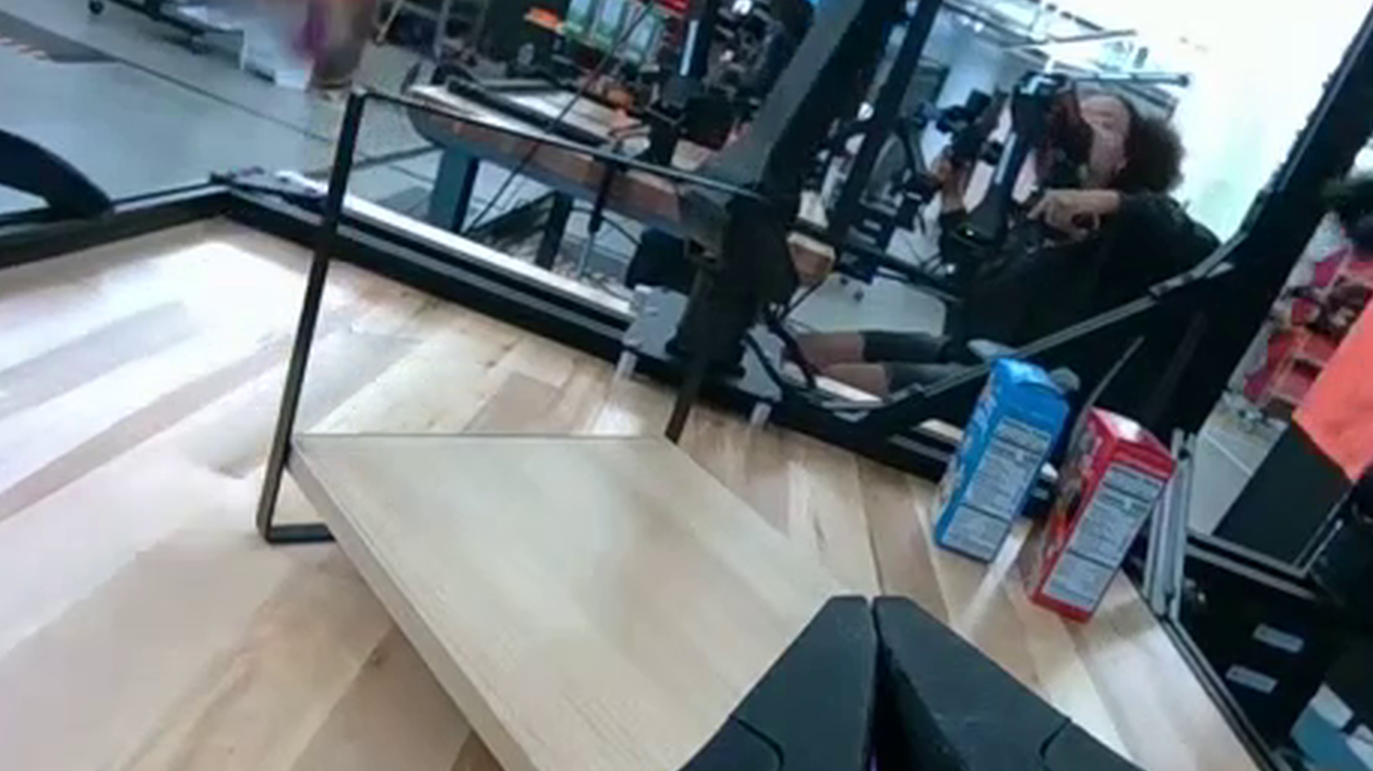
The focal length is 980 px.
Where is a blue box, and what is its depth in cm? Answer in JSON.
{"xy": [1016, 423], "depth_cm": 64.0}
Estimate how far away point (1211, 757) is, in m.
0.558
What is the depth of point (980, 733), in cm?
7.2
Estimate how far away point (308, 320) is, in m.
0.370
